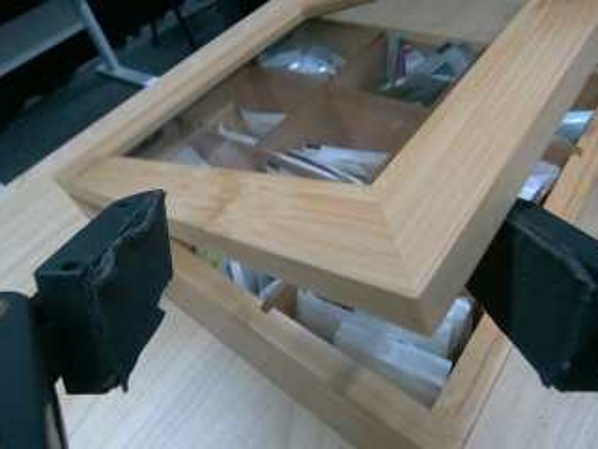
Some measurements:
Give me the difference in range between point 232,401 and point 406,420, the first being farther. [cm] 8.6
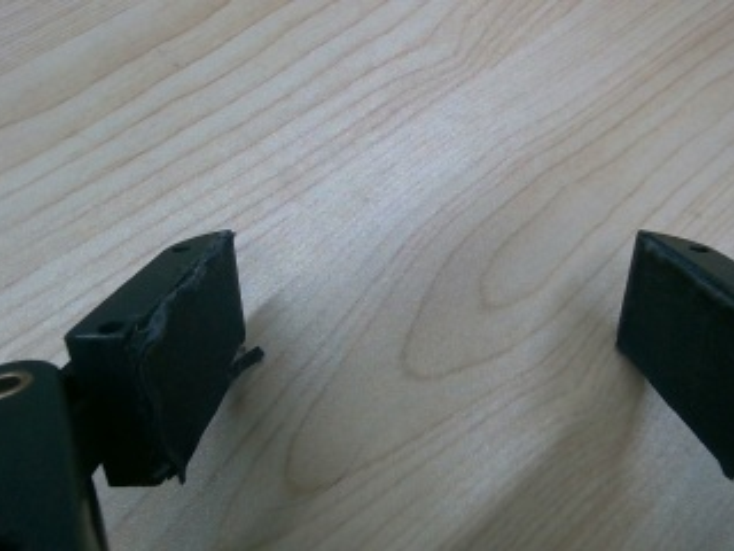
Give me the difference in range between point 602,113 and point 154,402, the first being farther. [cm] 5.7
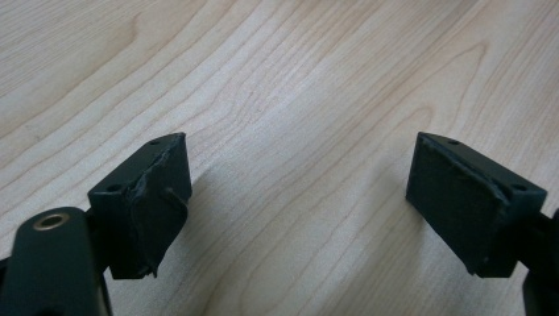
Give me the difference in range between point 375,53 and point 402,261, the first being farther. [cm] 3.7
